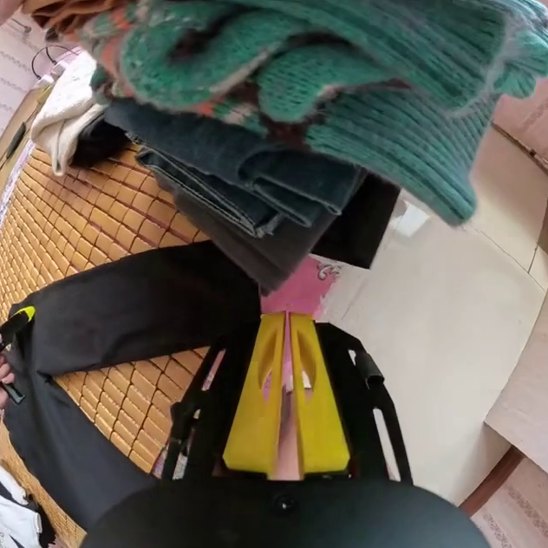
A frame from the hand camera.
Query: So how far away from us is the garment seen at (x=130, y=306) in this picture? In cm, please. A rough figure will do.
Result: 25 cm
Query: Please estimate how far the spot at pixel (x=128, y=402) lies from the garment seen at (x=130, y=306). In cm, please. A rough figure will do.
Result: 12 cm
Query: i need the depth for the spot at pixel (x=146, y=452)
In cm, please. A rough figure will do.
Result: 23 cm
Query: What depth does the camera see the spot at pixel (x=319, y=402) at? In cm, please. A rough figure will do.
Result: 7 cm
Query: Next, the distance between the spot at pixel (x=319, y=402) and the spot at pixel (x=244, y=283). In cm, please. A rough figure will do.
Result: 18 cm
Query: Could you work out the distance between the spot at pixel (x=190, y=244) and the spot at pixel (x=133, y=420)? In cm, please. A rough figure will do.
Result: 23 cm
Query: how far the spot at pixel (x=127, y=380) from the spot at pixel (x=146, y=452)
In cm, please. A rough figure will do.
Result: 10 cm
